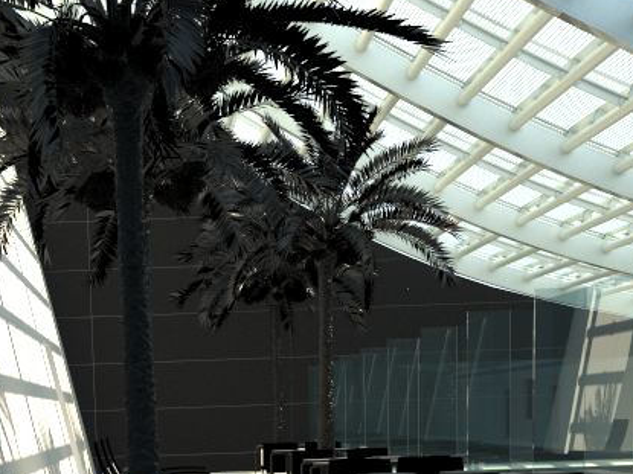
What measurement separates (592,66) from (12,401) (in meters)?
9.23

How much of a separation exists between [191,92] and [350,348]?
82.1ft

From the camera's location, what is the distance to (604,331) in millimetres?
13271

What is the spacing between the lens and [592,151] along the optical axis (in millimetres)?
24230

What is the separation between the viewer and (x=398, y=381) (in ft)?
72.7

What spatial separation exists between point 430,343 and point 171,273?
56.8 feet

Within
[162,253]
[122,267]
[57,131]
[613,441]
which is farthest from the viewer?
[162,253]

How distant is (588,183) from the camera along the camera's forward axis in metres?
24.2

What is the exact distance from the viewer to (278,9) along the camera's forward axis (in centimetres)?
1148

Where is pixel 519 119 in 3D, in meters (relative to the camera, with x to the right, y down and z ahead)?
(3.24, -1.77, 23.52)

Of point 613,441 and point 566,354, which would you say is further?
point 566,354

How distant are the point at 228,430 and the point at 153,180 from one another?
63.4ft

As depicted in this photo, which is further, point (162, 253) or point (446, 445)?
point (162, 253)

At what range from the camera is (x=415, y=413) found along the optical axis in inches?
871

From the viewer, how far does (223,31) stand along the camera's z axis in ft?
37.1

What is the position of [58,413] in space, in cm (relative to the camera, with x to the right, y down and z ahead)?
(-526, 348, 2722)

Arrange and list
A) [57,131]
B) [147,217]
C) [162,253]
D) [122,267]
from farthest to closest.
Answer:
[162,253], [147,217], [122,267], [57,131]

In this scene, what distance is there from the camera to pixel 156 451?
11.0 m

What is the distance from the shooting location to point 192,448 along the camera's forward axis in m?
35.3

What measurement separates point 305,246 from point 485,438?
885cm

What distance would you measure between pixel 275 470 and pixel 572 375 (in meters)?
14.5

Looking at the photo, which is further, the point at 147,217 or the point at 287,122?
the point at 287,122

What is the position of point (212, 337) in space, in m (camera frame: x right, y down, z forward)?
(-2.69, 2.56, 35.75)
